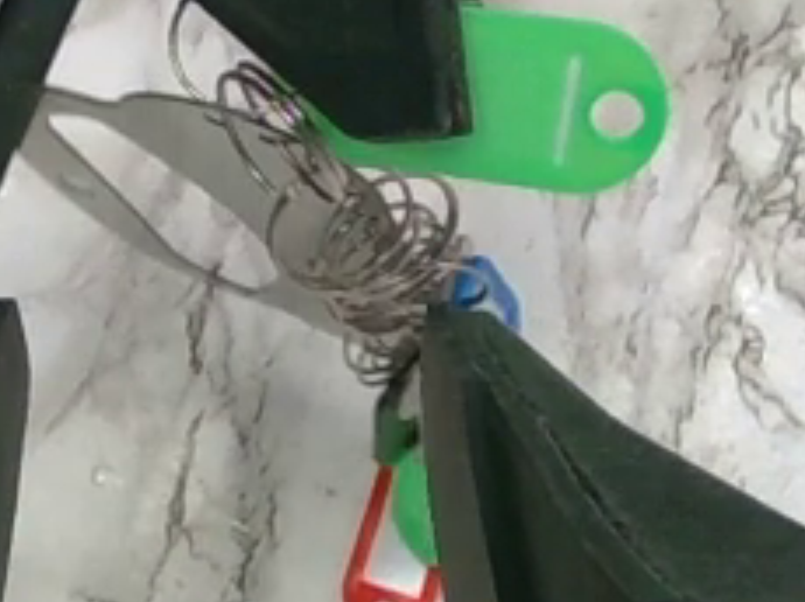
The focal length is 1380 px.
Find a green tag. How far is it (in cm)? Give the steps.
Position in the image: (565, 96)
Edge pixels: (488, 179), (510, 13)
Span in pixels = √((510 − 488)² + (179 − 13)²) = 167 px
True span ≈ 2.1 cm
Distance = focal length × true span ÷ span in pixels = 1380 × 2.1 ÷ 167 = 17.4 cm
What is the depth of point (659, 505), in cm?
9.0
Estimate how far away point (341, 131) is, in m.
0.167
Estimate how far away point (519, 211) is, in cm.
35.9
